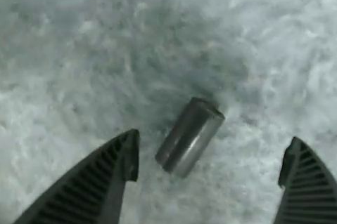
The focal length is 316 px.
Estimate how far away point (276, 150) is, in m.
0.15
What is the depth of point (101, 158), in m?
0.11
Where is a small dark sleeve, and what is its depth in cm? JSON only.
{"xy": [189, 135], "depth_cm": 14.5}
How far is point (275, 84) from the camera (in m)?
0.15
